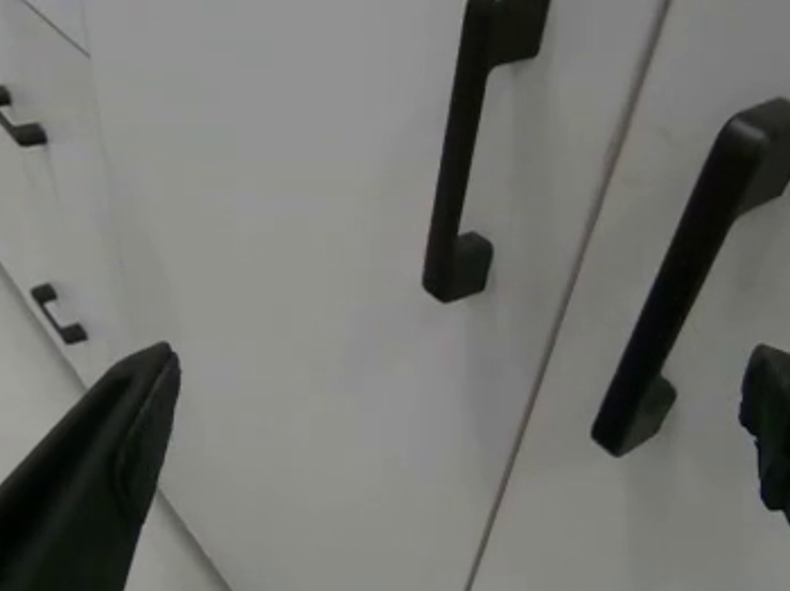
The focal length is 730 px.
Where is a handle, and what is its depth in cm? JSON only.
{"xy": [761, 140], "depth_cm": 13.5}
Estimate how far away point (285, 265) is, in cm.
35.4
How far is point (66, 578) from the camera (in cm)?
8.0
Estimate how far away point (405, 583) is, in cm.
37.3
